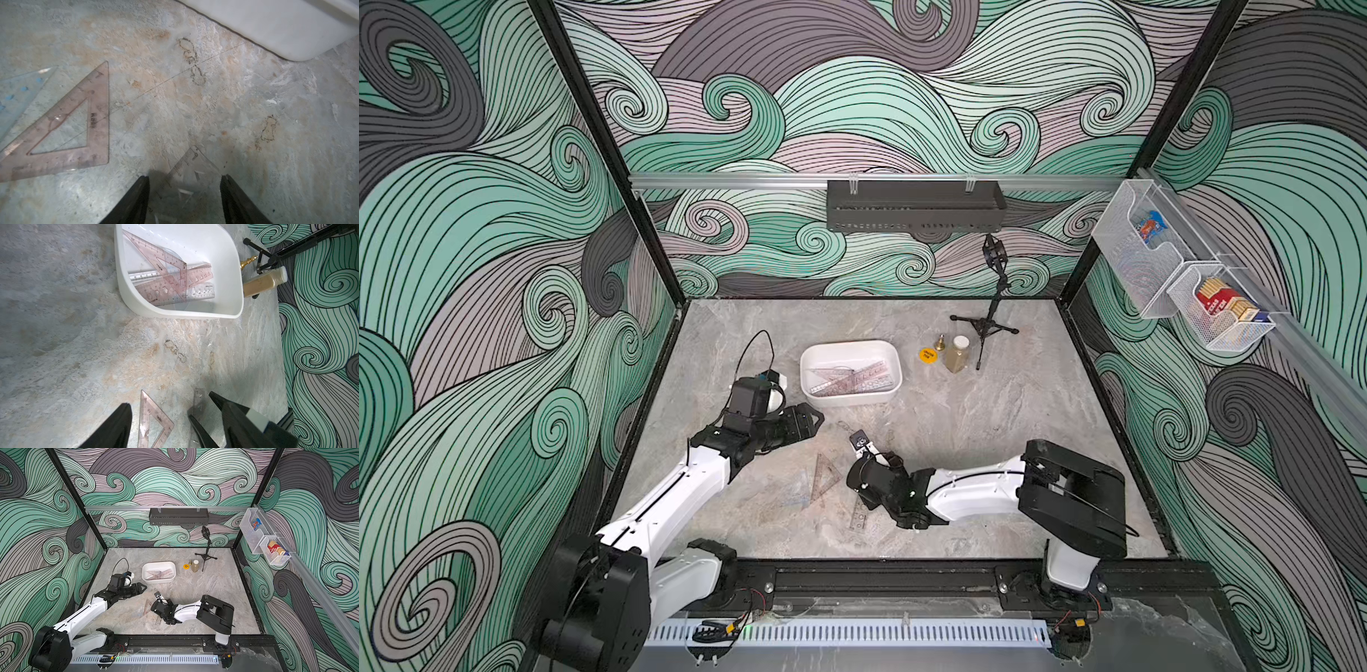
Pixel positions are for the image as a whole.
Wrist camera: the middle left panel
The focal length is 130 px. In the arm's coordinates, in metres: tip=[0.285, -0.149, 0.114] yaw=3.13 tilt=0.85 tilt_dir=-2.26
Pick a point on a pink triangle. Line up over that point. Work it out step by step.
Pink triangle: pixel (153, 423)
Where the gripper would land: (133, 385)
Offset right in the image: about 0.034 m
Offset up in the image: about -0.058 m
Image right, in the arm's axes = (cos(yaw), sin(yaw)) = (cos(3.13), sin(3.13)) = (-1.000, 0.012)
Image up, in the arm's axes = (-sin(yaw), cos(yaw)) = (-0.012, -1.000)
Move = offset right * image right + offset up * image up = 0.034 * (-1.000, 0.012) + (-0.058) * (-0.012, -1.000) = (-0.033, 0.058) m
Goal = tip + move = (0.285, -0.149) + (-0.033, 0.058) = (0.252, -0.091) m
Length of the move = sqrt((-0.033)^2 + 0.058^2) = 0.067 m
Lined up to begin with (within 0.02 m)? 0.067 >= 0.02, so no
